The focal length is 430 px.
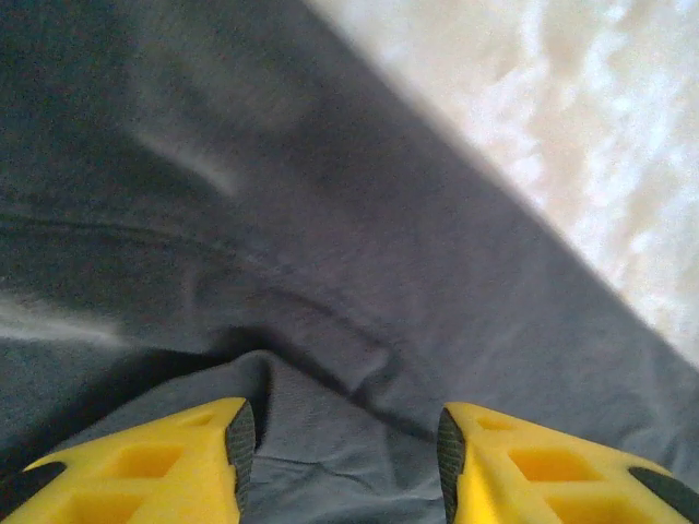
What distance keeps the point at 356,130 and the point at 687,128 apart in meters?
0.25

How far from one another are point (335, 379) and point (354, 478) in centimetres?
3.9

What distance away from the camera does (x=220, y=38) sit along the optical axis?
123mm

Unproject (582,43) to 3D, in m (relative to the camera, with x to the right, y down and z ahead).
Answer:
(0.113, -0.104, 0.199)

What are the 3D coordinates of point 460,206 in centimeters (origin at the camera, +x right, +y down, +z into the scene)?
(5.2, -2.6, 18.8)

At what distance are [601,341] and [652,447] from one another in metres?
0.17

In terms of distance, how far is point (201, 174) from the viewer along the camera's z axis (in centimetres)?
12.8

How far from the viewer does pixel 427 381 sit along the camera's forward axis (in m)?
0.19

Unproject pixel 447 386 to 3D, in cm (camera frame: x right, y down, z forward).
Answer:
(5.0, 5.8, 20.4)

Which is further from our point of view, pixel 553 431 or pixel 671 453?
pixel 671 453

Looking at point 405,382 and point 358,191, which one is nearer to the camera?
point 358,191

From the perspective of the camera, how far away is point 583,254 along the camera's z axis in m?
0.25

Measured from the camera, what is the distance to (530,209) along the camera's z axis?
0.21m

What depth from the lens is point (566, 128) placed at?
210 mm

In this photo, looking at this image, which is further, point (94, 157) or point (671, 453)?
point (671, 453)

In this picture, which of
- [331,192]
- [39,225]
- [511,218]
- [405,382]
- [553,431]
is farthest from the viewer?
[511,218]

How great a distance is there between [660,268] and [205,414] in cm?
33.5

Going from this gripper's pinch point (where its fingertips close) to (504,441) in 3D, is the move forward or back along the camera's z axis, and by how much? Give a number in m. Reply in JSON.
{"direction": "back", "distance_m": 0.022}

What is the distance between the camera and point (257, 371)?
0.447 ft

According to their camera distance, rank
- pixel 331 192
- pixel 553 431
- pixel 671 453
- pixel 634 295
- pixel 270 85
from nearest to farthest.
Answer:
pixel 553 431 → pixel 270 85 → pixel 331 192 → pixel 634 295 → pixel 671 453

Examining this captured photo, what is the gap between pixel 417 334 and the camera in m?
0.19

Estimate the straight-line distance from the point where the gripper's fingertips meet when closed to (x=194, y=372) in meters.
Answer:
0.06

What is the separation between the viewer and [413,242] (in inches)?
7.07

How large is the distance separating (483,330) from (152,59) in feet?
0.60

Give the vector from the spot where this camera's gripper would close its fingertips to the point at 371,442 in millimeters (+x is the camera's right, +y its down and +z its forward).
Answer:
(10, 32, 68)

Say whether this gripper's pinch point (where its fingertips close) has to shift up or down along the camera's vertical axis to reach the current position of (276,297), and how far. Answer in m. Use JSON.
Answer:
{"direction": "up", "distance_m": 0.024}

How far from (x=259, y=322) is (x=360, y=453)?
64mm
